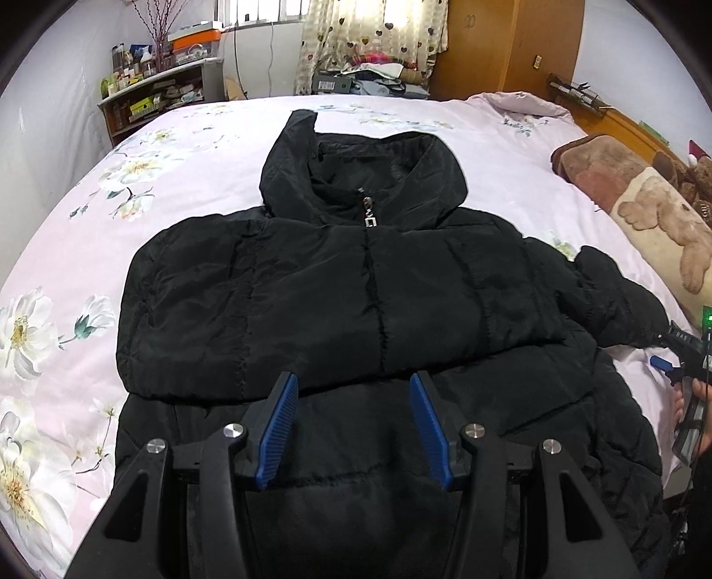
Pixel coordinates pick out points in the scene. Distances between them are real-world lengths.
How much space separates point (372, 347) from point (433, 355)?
4.6cm

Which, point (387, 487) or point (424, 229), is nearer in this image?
point (387, 487)

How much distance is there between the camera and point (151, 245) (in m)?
0.196

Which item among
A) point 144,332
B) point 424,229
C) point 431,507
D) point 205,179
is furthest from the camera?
point 205,179

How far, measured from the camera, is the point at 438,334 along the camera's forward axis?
19.5 centimetres

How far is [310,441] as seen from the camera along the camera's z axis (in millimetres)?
141

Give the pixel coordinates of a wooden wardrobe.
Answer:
(511, 45)

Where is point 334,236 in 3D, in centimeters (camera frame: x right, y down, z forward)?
(-1.4, -5.8, 22.4)

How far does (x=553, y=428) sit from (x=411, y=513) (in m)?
0.122

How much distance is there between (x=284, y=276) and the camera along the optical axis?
0.646 feet

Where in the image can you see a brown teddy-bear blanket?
(645, 204)

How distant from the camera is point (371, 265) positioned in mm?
208

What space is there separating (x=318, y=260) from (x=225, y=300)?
0.076 metres

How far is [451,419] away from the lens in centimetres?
8.1

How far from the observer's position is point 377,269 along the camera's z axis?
0.207 metres

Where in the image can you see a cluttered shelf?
[151, 94]

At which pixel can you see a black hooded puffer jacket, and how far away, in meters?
(356, 285), 0.195 meters

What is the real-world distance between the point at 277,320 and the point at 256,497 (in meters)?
0.114

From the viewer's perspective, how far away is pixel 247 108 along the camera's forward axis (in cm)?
68.9

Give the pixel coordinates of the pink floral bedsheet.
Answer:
(66, 277)

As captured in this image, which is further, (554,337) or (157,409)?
(554,337)

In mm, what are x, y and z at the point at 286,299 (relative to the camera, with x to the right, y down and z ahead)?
(-45, -4, 186)
